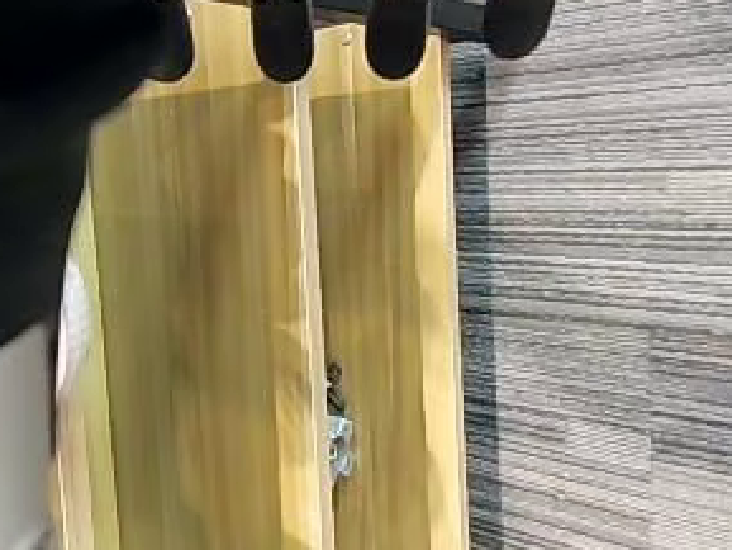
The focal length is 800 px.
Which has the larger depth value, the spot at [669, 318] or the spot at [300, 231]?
The spot at [669, 318] is the more distant one.
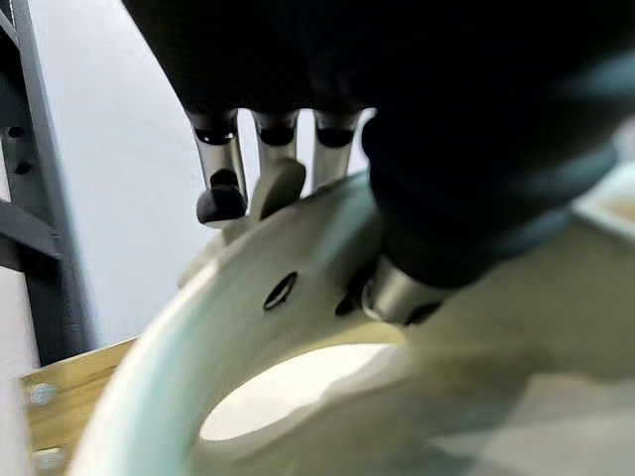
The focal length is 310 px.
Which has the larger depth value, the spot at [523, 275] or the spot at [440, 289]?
The spot at [523, 275] is the more distant one.
